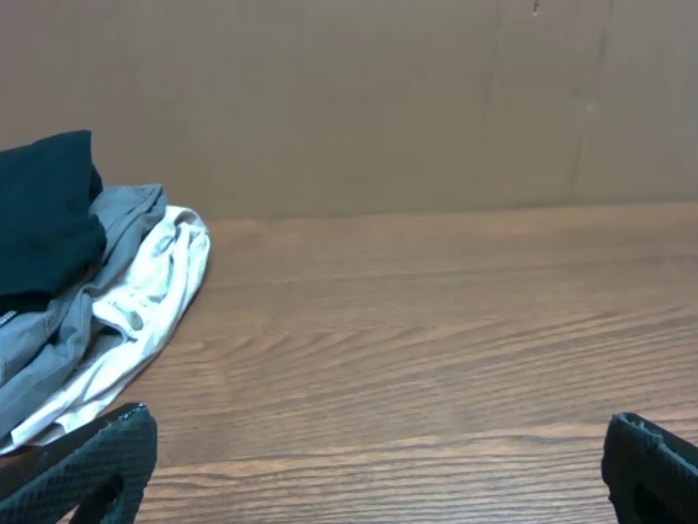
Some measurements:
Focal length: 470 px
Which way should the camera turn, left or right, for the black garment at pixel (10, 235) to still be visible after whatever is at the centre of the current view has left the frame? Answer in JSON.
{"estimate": "left"}
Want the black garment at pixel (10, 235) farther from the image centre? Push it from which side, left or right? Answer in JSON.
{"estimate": "right"}
